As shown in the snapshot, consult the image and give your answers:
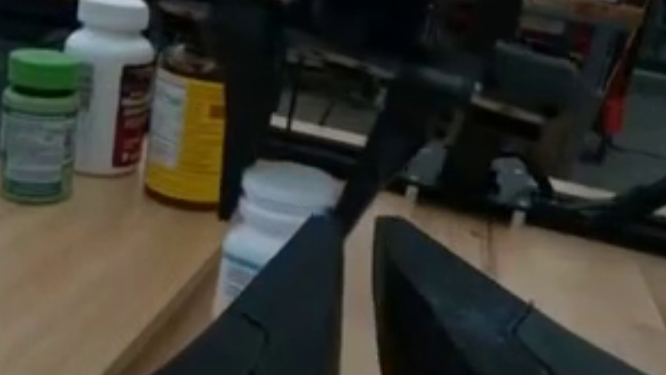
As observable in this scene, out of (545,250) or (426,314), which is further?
(545,250)

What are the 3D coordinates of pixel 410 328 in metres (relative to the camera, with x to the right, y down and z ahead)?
(0.009, 0.016, 0.087)

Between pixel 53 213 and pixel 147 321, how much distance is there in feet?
0.45

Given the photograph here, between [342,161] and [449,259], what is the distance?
708mm

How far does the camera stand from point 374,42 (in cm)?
28.8

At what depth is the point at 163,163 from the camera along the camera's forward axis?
51.5 cm

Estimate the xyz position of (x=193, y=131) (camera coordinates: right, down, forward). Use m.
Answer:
(-0.095, -0.038, 0.499)

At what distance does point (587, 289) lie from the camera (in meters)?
0.64

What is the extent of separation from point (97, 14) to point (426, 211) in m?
0.37

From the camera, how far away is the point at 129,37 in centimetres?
52.7

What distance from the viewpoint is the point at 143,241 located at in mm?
467

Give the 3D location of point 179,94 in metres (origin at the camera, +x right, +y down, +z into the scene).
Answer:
(-0.104, -0.063, 0.492)

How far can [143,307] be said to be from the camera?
1.305ft

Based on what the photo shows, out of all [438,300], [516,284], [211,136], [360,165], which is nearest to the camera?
[438,300]

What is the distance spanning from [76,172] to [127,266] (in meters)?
0.14

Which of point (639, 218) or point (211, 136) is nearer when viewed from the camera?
point (211, 136)

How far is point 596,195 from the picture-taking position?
2.722ft

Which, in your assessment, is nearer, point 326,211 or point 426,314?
point 426,314

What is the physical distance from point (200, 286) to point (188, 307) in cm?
2.2

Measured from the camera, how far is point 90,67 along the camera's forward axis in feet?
1.69

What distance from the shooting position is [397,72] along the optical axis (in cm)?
28.8

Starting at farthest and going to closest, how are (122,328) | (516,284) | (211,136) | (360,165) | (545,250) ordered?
(545,250) > (516,284) > (211,136) > (122,328) > (360,165)

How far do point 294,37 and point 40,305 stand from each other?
0.20 meters
